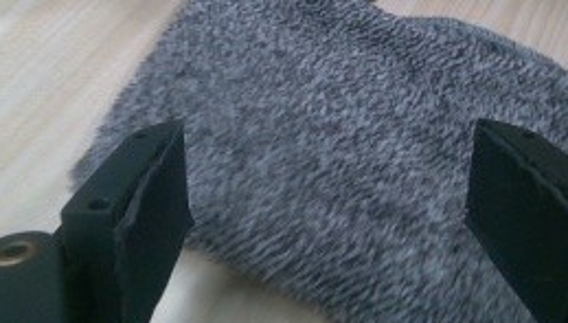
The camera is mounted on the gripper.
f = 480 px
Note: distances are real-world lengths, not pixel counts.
**Question:** How far are pixel (351, 34) and pixel (255, 51) from each other? Reply in plain English.
**Answer:** The distance is about 37 millimeters.

**Question:** How far are the cloth at (356, 146) and pixel (492, 306) from each other? Reply in plain English.
**Answer:** The distance is about 60 millimeters.

**Question:** How far are pixel (310, 132) and pixel (143, 78) from each other? Reply in plain English.
**Answer:** The distance is about 59 millimeters.

**Question:** How far are pixel (360, 150) and pixel (349, 124) from each other? Reply in plain English.
**Answer:** The distance is about 10 millimeters.

**Question:** Depth reading at the cloth at (356, 146)? Reply in plain English.
**Answer:** The camera is 156 millimeters from the cloth at (356, 146).

**Question:** Along the viewing direction, how far away is pixel (349, 124)? Reply in plain English.
**Answer:** I'd say 159 millimeters.

**Question:** What's the depth of pixel (360, 150) in this frame? Reply in plain English.
**Answer:** I'd say 155 millimeters.

